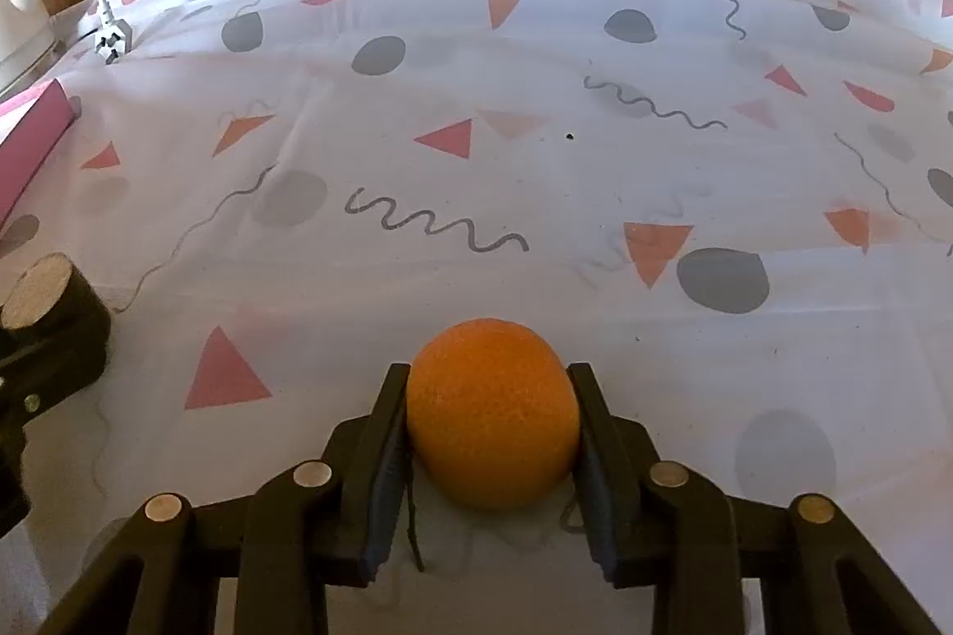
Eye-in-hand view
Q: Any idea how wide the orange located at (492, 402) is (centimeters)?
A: 3.3
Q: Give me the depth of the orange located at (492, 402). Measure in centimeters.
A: 8.8
